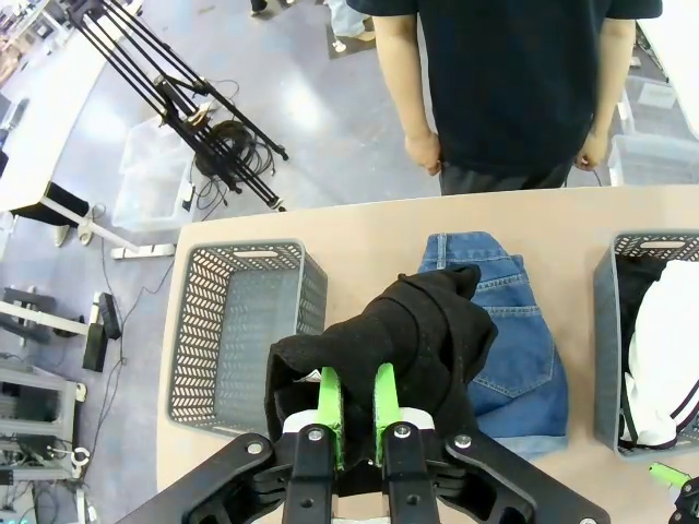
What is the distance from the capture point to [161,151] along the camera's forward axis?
83.34 inches

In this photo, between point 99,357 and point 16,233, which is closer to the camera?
point 99,357

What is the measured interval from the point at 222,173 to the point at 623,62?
1.642 meters

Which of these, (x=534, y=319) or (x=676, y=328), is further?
(x=534, y=319)

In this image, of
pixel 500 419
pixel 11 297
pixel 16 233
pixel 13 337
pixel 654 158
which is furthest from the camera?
pixel 16 233

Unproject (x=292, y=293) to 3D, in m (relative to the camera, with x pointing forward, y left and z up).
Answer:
(0.688, 0.099, -0.050)

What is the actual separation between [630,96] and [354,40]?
1.542 meters

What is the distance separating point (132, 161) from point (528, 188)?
7.449 feet

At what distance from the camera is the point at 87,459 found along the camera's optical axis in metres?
1.729

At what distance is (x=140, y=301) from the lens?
1.912 metres

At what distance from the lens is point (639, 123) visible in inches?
55.27

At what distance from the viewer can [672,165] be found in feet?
4.154

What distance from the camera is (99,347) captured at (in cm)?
187.1

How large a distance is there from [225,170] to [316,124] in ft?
1.702

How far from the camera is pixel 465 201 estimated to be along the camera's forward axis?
2.140ft

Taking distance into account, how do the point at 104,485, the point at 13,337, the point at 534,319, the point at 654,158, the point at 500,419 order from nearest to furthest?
the point at 500,419 < the point at 534,319 < the point at 654,158 < the point at 104,485 < the point at 13,337

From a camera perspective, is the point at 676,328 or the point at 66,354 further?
the point at 66,354

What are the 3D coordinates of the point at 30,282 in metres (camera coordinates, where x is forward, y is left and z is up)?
(2.381, 2.500, -0.139)

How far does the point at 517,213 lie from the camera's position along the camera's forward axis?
0.618 metres

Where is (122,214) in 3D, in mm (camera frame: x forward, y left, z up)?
(2031, 1312, 290)

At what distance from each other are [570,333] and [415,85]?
1.627 feet

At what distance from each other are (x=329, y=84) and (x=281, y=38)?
2.135ft

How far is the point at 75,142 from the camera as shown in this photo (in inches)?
107.23
